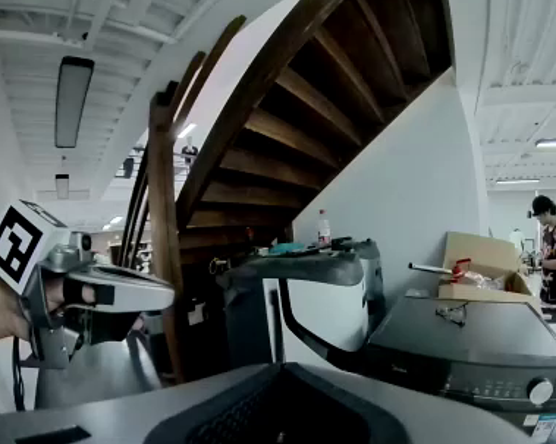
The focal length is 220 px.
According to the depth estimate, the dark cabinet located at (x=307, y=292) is eighty-five centimetres from the camera.
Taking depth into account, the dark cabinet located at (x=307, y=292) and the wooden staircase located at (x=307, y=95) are one hundred seven centimetres apart.
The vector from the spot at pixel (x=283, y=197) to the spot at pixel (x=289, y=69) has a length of one hundred fifteen centimetres.
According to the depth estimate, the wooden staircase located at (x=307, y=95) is one hundred twenty centimetres from the camera.
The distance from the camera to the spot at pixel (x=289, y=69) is one hundred eight centimetres.
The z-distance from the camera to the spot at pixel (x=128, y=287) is sixteen centimetres.
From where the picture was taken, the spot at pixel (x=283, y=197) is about two hundred seven centimetres away.
